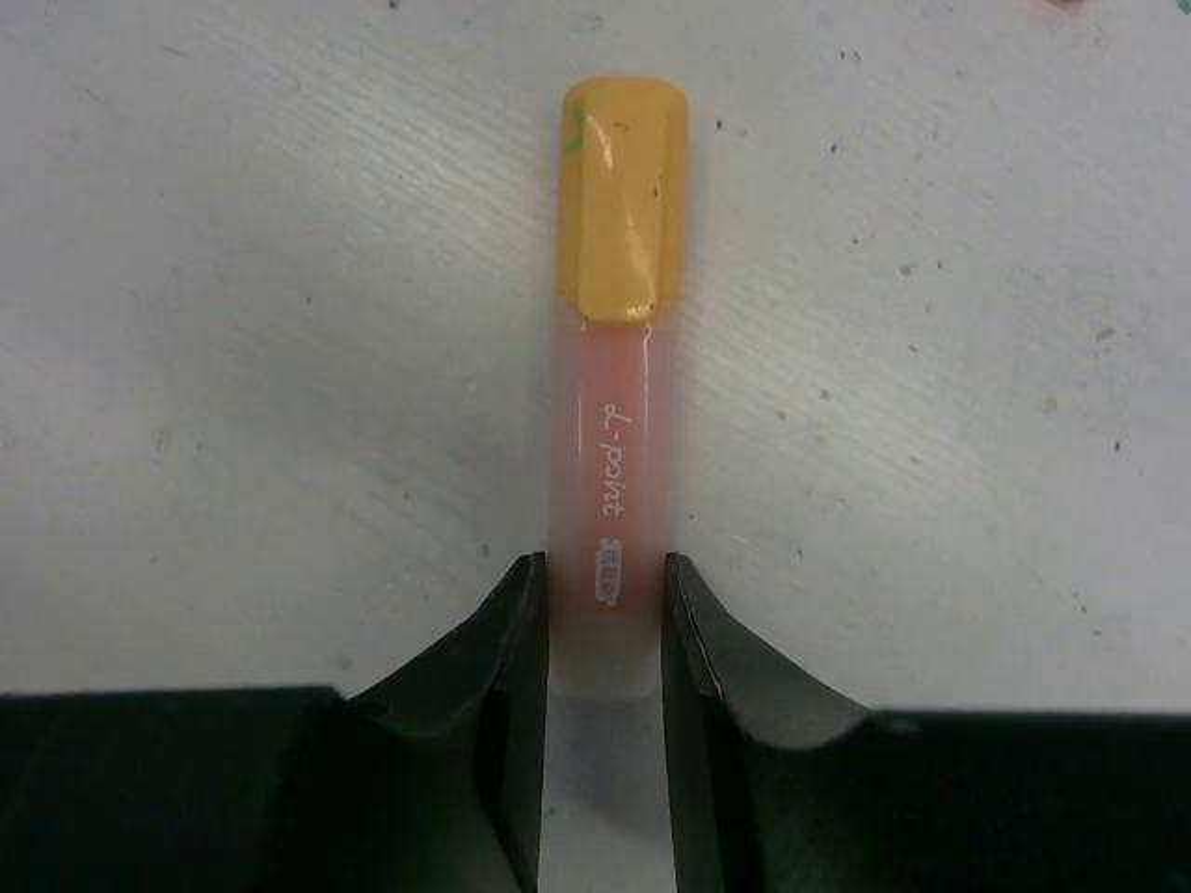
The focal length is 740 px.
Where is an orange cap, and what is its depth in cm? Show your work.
Pixel: (622, 190)
Endpoints: (618, 323), (627, 79)
Size in pixels = √((627 − 618)² + (323 − 79)²) = 244 px
Real size ≈ 4.3 cm
Depth = focal length × real size / size in pixels = 740 × 4.3 / 244 = 13.0 cm
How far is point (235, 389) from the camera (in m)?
0.15
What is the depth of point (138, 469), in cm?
15.4
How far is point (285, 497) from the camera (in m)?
0.15
